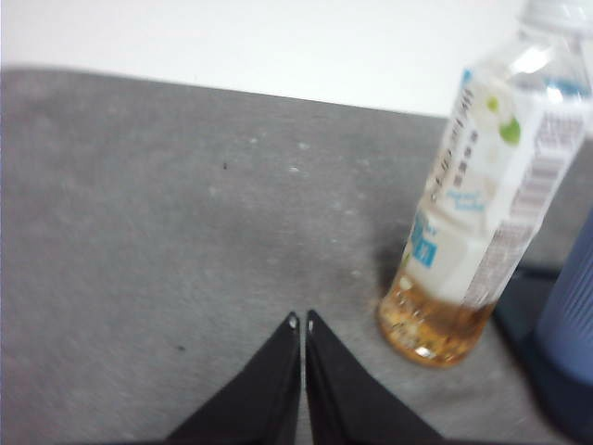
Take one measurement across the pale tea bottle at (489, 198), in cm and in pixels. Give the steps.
True size ≈ 19.5 cm
Edge pixels: (428, 365), (553, 26)
Size in pixels = √((553 - 428)² + (365 - 26)²) = 361 px
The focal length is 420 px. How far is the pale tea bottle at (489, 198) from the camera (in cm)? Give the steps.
Distance = focal length × true size / size in pixels = 420 × 19.5 / 361 = 22.7 cm
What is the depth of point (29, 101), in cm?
51.6
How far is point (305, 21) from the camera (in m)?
0.615
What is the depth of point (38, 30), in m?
0.592
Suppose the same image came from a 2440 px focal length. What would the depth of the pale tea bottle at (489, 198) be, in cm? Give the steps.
Distance = focal length × true size / size in pixels = 2440 × 19.5 / 361 = 131.8 cm
